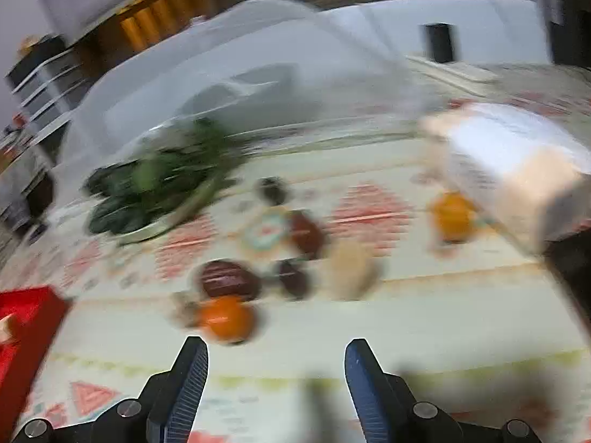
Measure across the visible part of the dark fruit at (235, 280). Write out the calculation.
Real size ~ 5.1 cm
Opposite edges: (195, 278), (261, 282)
Apparent size = sqrt((261 - 195)**2 + (282 - 278)**2) = 66 px
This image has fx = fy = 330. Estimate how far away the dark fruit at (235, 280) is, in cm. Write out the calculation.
Distance from the camera = focal length * real size / apparent size = 330 * 5.1 / 66 = 25.5 cm
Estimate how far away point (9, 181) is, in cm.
120.7
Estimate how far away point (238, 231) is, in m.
0.314
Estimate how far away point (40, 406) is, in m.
0.239
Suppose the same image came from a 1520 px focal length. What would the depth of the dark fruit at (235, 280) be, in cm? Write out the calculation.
Distance from the camera = focal length * real size / apparent size = 1520 * 5.1 / 66 = 117.5 cm
